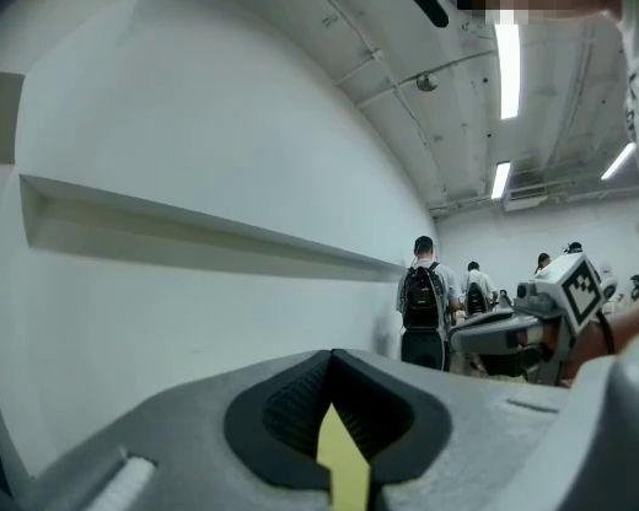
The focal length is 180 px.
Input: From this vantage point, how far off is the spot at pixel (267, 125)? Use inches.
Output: It's 28 inches away.
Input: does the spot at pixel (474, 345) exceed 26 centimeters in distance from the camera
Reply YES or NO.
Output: NO
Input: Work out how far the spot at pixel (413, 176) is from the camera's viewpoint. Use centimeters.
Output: Looks like 267 centimeters.
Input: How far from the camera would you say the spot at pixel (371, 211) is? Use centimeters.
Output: Close to 135 centimeters.
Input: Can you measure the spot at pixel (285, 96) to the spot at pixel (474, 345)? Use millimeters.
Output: 1241 millimeters
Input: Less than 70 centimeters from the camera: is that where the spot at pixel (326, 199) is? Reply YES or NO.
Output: NO
